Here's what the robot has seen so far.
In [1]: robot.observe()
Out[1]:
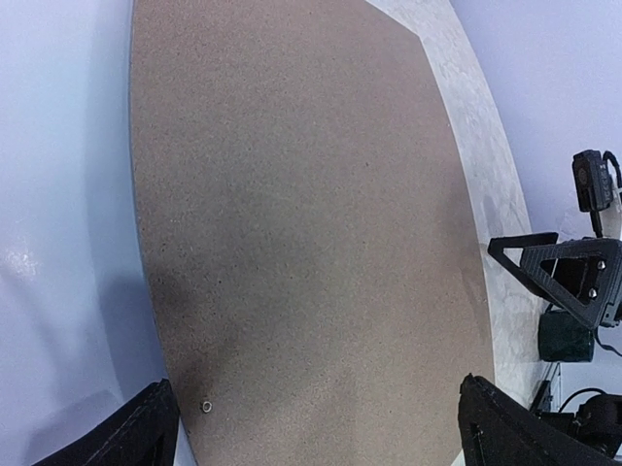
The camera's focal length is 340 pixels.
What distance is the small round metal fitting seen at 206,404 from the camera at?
11.3 centimeters
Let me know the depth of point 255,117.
15.8 centimeters
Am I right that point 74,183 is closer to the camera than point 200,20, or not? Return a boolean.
True
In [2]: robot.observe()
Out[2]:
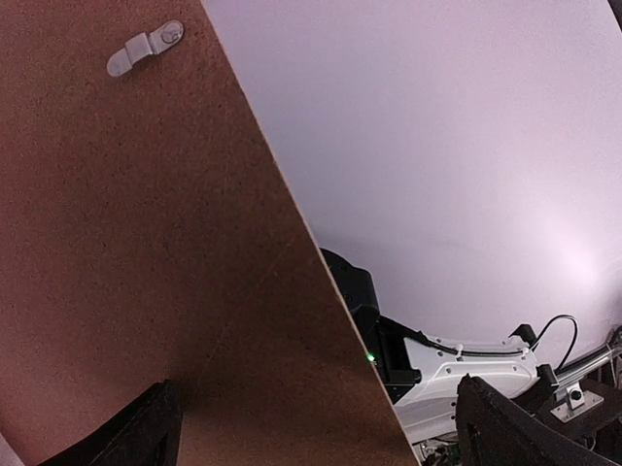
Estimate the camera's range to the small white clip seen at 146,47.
7.7 centimeters
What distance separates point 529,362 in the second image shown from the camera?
30.7 centimeters
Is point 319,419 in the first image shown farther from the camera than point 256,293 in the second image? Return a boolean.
True
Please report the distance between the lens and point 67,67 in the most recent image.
7.9 centimeters
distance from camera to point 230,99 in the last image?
8.5 centimeters
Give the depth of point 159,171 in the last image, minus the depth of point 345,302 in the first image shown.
-8.3 centimeters
